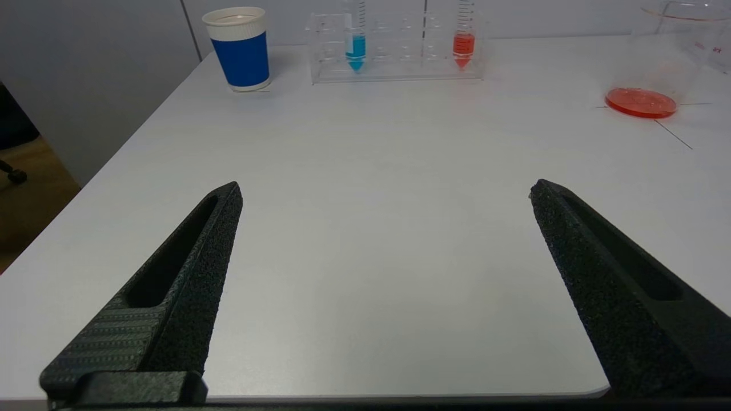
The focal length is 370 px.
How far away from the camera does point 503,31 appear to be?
63.7 cm

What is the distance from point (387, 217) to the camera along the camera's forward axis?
1.040 ft

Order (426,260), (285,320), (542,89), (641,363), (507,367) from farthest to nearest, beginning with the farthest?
(542,89) → (426,260) → (285,320) → (507,367) → (641,363)

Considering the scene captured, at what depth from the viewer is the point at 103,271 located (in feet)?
0.94

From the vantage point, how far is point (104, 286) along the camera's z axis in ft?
0.91

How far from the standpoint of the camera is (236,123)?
1.474 feet

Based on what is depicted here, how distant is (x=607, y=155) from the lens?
37.3cm

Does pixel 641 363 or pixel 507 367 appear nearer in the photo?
pixel 641 363

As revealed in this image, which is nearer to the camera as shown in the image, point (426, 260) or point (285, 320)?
point (285, 320)

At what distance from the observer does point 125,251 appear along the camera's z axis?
302 mm

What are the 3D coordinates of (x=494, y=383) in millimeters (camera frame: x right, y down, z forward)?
(77, 104, 212)

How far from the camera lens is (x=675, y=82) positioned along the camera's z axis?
0.41 m

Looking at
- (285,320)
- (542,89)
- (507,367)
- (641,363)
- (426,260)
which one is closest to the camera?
(641,363)

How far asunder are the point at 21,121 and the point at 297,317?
1.29 metres

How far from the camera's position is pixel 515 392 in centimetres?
20.7

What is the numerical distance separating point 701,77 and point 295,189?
575mm

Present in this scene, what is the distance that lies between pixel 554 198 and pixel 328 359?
0.17 meters

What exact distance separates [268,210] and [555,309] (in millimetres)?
239

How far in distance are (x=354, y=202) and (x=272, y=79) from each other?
311 mm

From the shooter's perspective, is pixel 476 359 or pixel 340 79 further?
pixel 340 79

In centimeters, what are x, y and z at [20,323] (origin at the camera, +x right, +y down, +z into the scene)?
(-23.8, 8.5, 25.5)

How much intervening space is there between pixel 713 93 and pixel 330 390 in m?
0.58

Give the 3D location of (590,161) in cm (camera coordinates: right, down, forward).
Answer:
(23.0, -4.1, 36.8)
